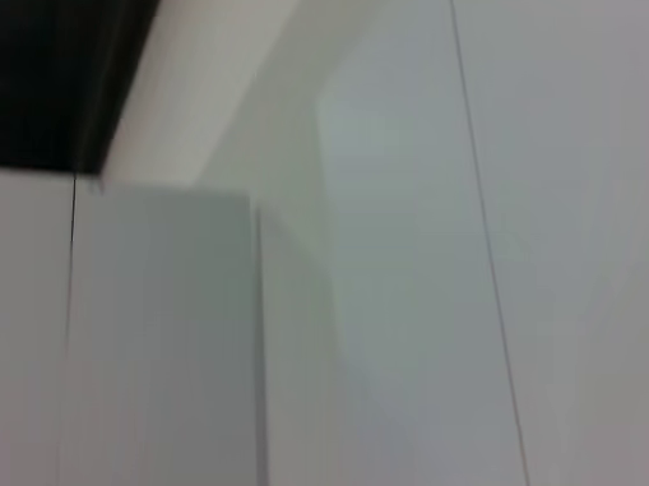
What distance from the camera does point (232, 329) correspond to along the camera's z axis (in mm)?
1647

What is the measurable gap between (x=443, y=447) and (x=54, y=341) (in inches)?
36.40

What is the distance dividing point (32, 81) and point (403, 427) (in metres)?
4.160

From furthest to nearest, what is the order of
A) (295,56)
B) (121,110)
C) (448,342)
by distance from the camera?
(121,110) → (295,56) → (448,342)

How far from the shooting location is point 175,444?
5.107 ft

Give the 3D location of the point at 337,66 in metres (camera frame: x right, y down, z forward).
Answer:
(0.022, -0.302, 1.322)

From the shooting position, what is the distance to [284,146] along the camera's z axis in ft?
5.088

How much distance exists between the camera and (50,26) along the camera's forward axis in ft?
13.991

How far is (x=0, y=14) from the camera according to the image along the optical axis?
13.754 ft

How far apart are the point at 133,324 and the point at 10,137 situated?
3.765 m

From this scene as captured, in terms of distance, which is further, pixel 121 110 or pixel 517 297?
pixel 121 110

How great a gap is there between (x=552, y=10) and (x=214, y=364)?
1.067m

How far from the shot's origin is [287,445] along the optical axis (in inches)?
56.40

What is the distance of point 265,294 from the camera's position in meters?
1.609

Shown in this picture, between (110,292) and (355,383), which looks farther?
(110,292)

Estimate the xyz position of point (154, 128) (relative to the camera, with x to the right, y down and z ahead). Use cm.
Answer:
(-61.9, -42.0, 284.5)

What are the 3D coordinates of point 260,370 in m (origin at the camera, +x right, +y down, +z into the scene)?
(-0.135, 0.271, 1.641)

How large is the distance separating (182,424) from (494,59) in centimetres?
101.5

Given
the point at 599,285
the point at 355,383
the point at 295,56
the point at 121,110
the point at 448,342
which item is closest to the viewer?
the point at 599,285

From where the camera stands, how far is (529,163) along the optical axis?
81.6 centimetres

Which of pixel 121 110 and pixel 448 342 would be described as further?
pixel 121 110

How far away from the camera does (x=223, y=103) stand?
6.580 ft

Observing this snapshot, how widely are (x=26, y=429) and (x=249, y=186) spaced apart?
2.217ft
